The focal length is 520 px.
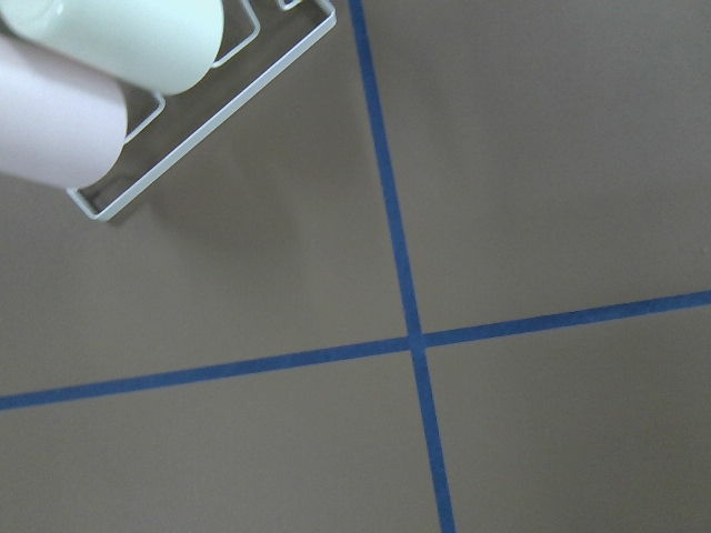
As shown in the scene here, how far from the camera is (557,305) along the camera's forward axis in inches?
13.76

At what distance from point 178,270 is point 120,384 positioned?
0.088 meters

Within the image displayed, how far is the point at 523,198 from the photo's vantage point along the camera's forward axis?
35.4cm

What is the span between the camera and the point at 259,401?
0.353 meters

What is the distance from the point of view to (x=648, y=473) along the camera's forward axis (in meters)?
0.342

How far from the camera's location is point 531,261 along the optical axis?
35.2cm

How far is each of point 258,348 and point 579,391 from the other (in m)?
0.219

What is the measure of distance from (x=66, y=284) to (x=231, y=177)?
0.139m

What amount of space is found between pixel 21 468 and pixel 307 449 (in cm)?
19.9

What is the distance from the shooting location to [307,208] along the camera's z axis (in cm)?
35.9

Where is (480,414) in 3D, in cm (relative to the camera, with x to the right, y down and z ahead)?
(8.4, 9.8, 34.7)

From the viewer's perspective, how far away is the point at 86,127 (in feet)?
0.847

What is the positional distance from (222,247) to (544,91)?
0.248 m

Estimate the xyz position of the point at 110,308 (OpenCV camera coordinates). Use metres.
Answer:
(-0.171, 0.027, 0.360)

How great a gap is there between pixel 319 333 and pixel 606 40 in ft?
0.934

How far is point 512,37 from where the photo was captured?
0.361 meters

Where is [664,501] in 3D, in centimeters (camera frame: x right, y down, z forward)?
(20.5, 15.4, 34.0)

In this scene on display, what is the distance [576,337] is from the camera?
1.142 feet
